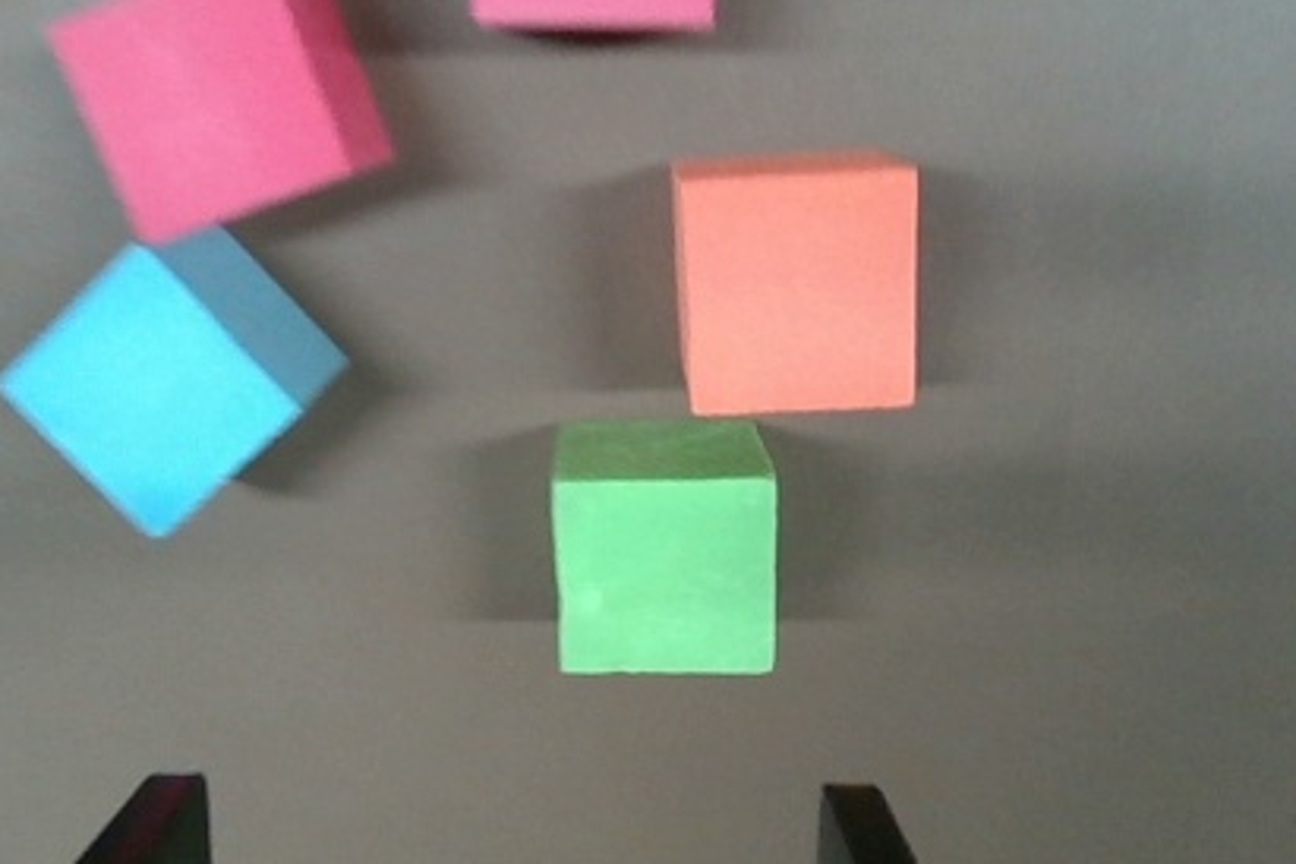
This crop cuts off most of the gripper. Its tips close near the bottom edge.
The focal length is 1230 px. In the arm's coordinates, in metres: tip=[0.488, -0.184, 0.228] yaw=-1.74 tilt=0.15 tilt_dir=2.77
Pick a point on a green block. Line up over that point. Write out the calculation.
Green block: at (660, 502)
Spot straight below the gripper: (570, 478)
Gap right in the picture ≈ 0.025 m
Gap up in the picture ≈ -0.007 m
Picture right, in the arm's axes = (cos(yaw), sin(yaw)) = (cos(-1.74), sin(-1.74)) = (-0.168, -0.986)
Picture up, in the arm's axes = (-sin(yaw), cos(yaw)) = (0.986, -0.168)
Move = gap right · picture right + gap up · picture up = 0.025 · (-0.168, -0.986) + (-0.007) · (0.986, -0.168) = (-0.011, -0.023) m
Goal = tip + move = (0.488, -0.184) + (-0.011, -0.023) = (0.477, -0.207) m
Length of the move = √((-0.011)² + (-0.023)²) = 0.025 m
Lined up before the move (within 0.02 m)? 0.025 ≥ 0.02, so no
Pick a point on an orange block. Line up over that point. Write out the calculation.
Orange block: at (793, 241)
Spot straight below the gripper: (570, 478)
Gap right in the picture ≈ 0.059 m
Gap up in the picture ≈ 0.064 m
Picture right, in the arm's axes = (cos(yaw), sin(yaw)) = (cos(-1.74), sin(-1.74)) = (-0.168, -0.986)
Picture up, in the arm's axes = (-sin(yaw), cos(yaw)) = (0.986, -0.168)
Move = gap right · picture right + gap up · picture up = 0.059 · (-0.168, -0.986) + 0.064 · (0.986, -0.168) = (0.053, -0.069) m
Goal = tip + move = (0.488, -0.184) + (0.053, -0.069) = (0.541, -0.253) m
Length of the move = √(0.053² + (-0.069)²) = 0.087 m
Lined up before the move (within 0.02 m)? 0.087 ≥ 0.02, so no
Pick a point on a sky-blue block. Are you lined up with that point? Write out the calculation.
Sky-blue block: at (184, 361)
Spot straight below the gripper: (570, 478)
Gap right in the picture ≈ -0.103 m
Gap up in the picture ≈ 0.034 m
Picture right, in the arm's axes = (cos(yaw), sin(yaw)) = (cos(-1.74), sin(-1.74)) = (-0.168, -0.986)
Picture up, in the arm's axes = (-sin(yaw), cos(yaw)) = (0.986, -0.168)
Move = gap right · picture right + gap up · picture up = -0.103 · (-0.168, -0.986) + 0.034 · (0.986, -0.168) = (0.051, 0.096) m
Goal = tip + move = (0.488, -0.184) + (0.051, 0.096) = (0.539, -0.088) m
Length of the move = √(0.051² + 0.096²) = 0.109 m
Lined up (within 0.02 m)? 0.109 ≥ 0.02, so no
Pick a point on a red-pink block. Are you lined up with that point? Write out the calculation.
Red-pink block: at (219, 83)
Spot straight below the gripper: (570, 478)
Gap right in the picture ≈ -0.086 m
Gap up in the picture ≈ 0.106 m
Picture right, in the arm's axes = (cos(yaw), sin(yaw)) = (cos(-1.74), sin(-1.74)) = (-0.168, -0.986)
Picture up, in the arm's axes = (-sin(yaw), cos(yaw)) = (0.986, -0.168)
Move = gap right · picture right + gap up · picture up = -0.086 · (-0.168, -0.986) + 0.106 · (0.986, -0.168) = (0.119, 0.067) m
Goal = tip + move = (0.488, -0.184) + (0.119, 0.067) = (0.607, -0.117) m
Length of the move = √(0.119² + 0.067²) = 0.137 m
Lined up (within 0.02 m)? 0.137 ≥ 0.02, so no
